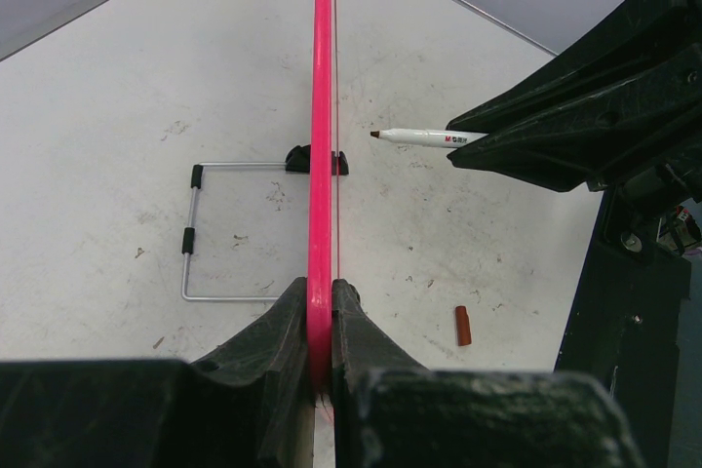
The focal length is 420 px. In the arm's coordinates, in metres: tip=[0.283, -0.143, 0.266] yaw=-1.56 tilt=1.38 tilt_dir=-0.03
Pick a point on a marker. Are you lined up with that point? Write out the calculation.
Marker: at (435, 138)
Spot straight below the gripper: (270, 392)
Error right in the picture ≈ 0.066 m
Error up in the picture ≈ 0.104 m
Picture right, in the arm's axes = (cos(yaw), sin(yaw)) = (cos(-1.56), sin(-1.56)) = (0.011, -1.000)
Picture up, in the arm's axes = (-sin(yaw), cos(yaw)) = (1.000, 0.011)
Move = error right × picture right + error up × picture up = 0.066 × (0.011, -1.000) + 0.104 × (1.000, 0.011) = (0.105, -0.065) m
New position = tip + move = (0.283, -0.143) + (0.105, -0.065) = (0.388, -0.208) m
Length of the move = √(0.105² + (-0.065)²) = 0.123 m
Lined up (within 0.02 m)? 0.123 ≥ 0.02, so no
